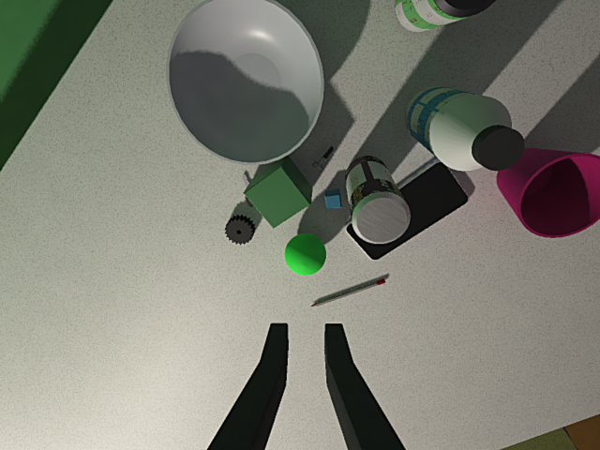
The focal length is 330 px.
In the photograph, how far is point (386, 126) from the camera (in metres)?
0.390

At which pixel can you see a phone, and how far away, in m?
(425, 203), 0.421 m

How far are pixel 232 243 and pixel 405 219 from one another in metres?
0.268

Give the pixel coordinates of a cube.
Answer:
(279, 191)

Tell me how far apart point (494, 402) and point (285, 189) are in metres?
0.552

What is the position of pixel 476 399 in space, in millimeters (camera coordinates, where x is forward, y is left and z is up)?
(586, -316, -312)

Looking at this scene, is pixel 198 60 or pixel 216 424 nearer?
pixel 198 60

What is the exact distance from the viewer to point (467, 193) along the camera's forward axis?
0.412m

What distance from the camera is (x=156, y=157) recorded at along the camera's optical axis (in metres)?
0.429

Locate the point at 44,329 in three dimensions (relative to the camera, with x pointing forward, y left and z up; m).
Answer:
(0.588, 0.458, -0.188)

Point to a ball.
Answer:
(305, 254)

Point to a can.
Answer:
[375,202]

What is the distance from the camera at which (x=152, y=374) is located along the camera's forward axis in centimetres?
62.1

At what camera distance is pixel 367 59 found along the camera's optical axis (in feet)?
1.181

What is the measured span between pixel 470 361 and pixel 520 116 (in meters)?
0.392

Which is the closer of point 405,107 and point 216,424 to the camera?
point 405,107

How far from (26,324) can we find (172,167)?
1.432 feet

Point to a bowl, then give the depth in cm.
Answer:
(245, 80), 37.5 cm

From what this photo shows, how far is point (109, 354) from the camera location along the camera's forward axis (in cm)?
60.5

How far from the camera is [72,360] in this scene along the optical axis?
0.620m

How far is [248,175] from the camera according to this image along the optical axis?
16.93 inches

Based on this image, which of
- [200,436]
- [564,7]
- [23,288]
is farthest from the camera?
[200,436]

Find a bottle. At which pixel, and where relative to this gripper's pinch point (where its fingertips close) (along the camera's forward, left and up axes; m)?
[464, 128], offset (0.120, -0.124, 0.118)
